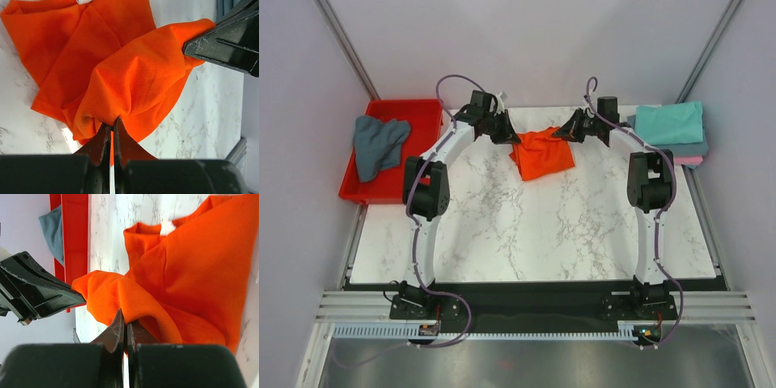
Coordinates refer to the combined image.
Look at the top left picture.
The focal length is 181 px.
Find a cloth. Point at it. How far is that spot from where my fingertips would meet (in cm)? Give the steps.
Where the fingertips would meet: at (112, 123), depth ≈ 14.9 cm
Cloth: at (135, 81), depth ≈ 15.3 cm
Ahead = object depth - fingertip depth = 15.3 - 14.9 = 0.4 cm
Right of the fingertips ≈ 1.9 cm
Down from the fingertips ≈ -3.5 cm
Distance = √(ahead² + right² + down²) = √(0.4² + 1.9² + (-3.5)²) = 4.0 cm
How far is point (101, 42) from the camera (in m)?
0.223
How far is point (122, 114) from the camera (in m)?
0.142
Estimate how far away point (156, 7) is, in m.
0.288
